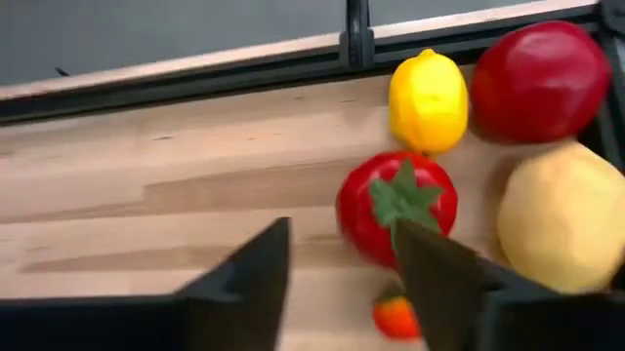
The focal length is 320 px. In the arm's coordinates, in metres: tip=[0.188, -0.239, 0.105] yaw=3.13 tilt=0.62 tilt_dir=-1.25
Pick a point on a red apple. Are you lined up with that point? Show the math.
Red apple: pixel (537, 83)
Going straight down, the gripper lands at: (364, 237)
Error right in the image ≈ 0.095 m
Error up in the image ≈ 0.081 m
Image right, in the arm's axes = (cos(yaw), sin(yaw)) = (cos(3.13), sin(3.13)) = (-1.000, 0.012)
Image up, in the arm's axes = (-sin(yaw), cos(yaw)) = (-0.012, -1.000)
Move = error right * image right + error up * image up = 0.095 * (-1.000, 0.012) + 0.081 * (-0.012, -1.000) = (-0.096, -0.080) m
Target = tip + move = (0.188, -0.239) + (-0.096, -0.080) = (0.092, -0.319) m
Distance to move = sqrt((-0.096)^2 + (-0.080)^2) = 0.125 m
Lined up (within 0.02 m)? 0.125 >= 0.02, so no
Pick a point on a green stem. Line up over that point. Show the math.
Green stem: pixel (396, 204)
Going straight down, the gripper lands at: (364, 237)
Error right in the image ≈ 0.018 m
Error up in the image ≈ 0.016 m
Image right, in the arm's axes = (cos(yaw), sin(yaw)) = (cos(3.13), sin(3.13)) = (-1.000, 0.012)
Image up, in the arm's axes = (-sin(yaw), cos(yaw)) = (-0.012, -1.000)
Move = error right * image right + error up * image up = 0.018 * (-1.000, 0.012) + 0.016 * (-0.012, -1.000) = (-0.018, -0.016) m
Target = tip + move = (0.188, -0.239) + (-0.018, -0.016) = (0.170, -0.255) m
Distance to move = sqrt((-0.018)^2 + (-0.016)^2) = 0.024 m
Lined up already (within 0.02 m)? 0.024 >= 0.02, so no
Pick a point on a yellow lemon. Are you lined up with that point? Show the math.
Yellow lemon: pixel (428, 97)
Going straight down, the gripper lands at: (364, 237)
Error right in the image ≈ 0.039 m
Error up in the image ≈ 0.081 m
Image right, in the arm's axes = (cos(yaw), sin(yaw)) = (cos(3.13), sin(3.13)) = (-1.000, 0.012)
Image up, in the arm's axes = (-sin(yaw), cos(yaw)) = (-0.012, -1.000)
Move = error right * image right + error up * image up = 0.039 * (-1.000, 0.012) + 0.081 * (-0.012, -1.000) = (-0.040, -0.081) m
Target = tip + move = (0.188, -0.239) + (-0.040, -0.081) = (0.148, -0.320) m
Distance to move = sqrt((-0.040)^2 + (-0.081)^2) = 0.090 m
Lined up (within 0.02 m)? 0.090 >= 0.02, so no
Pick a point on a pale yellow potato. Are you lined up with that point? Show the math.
Pale yellow potato: pixel (561, 214)
Going straight down, the gripper lands at: (364, 237)
Error right in the image ≈ 0.096 m
Error up in the image ≈ 0.010 m
Image right, in the arm's axes = (cos(yaw), sin(yaw)) = (cos(3.13), sin(3.13)) = (-1.000, 0.012)
Image up, in the arm's axes = (-sin(yaw), cos(yaw)) = (-0.012, -1.000)
Move = error right * image right + error up * image up = 0.096 * (-1.000, 0.012) + 0.010 * (-0.012, -1.000) = (-0.096, -0.009) m
Target = tip + move = (0.188, -0.239) + (-0.096, -0.009) = (0.092, -0.248) m
Distance to move = sqrt((-0.096)^2 + (-0.009)^2) = 0.096 m
Lined up (within 0.02 m)? 0.096 >= 0.02, so no
